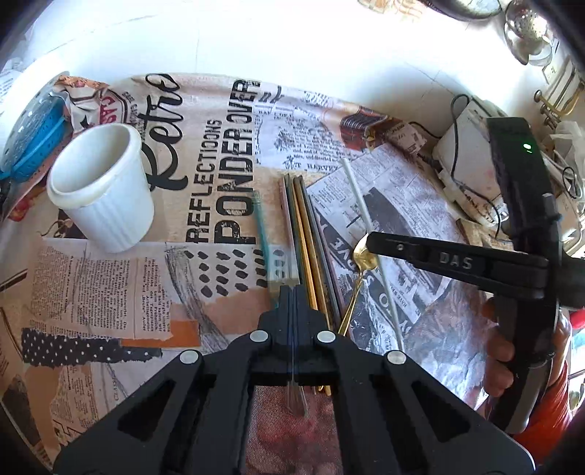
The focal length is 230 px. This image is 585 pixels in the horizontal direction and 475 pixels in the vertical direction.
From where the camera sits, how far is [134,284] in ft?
0.529

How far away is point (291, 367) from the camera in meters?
0.067

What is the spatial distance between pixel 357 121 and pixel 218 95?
26.0 cm

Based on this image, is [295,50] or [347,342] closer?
[347,342]

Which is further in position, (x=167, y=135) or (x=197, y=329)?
(x=167, y=135)

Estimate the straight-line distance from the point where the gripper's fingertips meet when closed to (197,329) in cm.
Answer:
9.5

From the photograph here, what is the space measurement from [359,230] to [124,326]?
268mm

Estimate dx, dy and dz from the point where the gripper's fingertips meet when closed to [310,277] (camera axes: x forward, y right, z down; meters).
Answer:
(0.079, 0.017, 0.005)

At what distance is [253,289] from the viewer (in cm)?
19.4

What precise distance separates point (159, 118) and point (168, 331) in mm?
304

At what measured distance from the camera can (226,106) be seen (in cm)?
31.8

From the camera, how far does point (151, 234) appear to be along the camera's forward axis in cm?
18.8

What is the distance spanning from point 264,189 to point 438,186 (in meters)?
0.366

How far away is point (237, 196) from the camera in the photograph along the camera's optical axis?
23.8 centimetres

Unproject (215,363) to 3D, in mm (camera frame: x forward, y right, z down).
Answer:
(65, -27, 44)

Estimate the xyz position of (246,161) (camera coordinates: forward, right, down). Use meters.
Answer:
(0.267, -0.058, -0.092)

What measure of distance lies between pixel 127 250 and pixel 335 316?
20.9cm

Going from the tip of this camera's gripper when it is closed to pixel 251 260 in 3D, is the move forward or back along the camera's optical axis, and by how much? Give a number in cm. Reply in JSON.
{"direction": "forward", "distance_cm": 7.7}

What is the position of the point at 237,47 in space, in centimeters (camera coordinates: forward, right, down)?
(24.4, -8.4, -28.4)

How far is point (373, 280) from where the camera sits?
233mm

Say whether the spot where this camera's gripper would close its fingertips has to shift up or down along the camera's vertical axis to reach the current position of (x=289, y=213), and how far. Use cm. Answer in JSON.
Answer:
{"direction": "up", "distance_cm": 5.8}

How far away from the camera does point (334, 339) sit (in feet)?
0.252

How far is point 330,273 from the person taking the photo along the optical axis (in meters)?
0.220

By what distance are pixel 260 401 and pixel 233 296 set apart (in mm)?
95

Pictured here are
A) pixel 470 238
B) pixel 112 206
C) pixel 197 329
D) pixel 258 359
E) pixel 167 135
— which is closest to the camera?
pixel 258 359

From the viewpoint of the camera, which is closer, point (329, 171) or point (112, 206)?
point (112, 206)

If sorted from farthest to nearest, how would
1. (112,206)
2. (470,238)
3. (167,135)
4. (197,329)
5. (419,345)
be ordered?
(470,238)
(167,135)
(419,345)
(197,329)
(112,206)
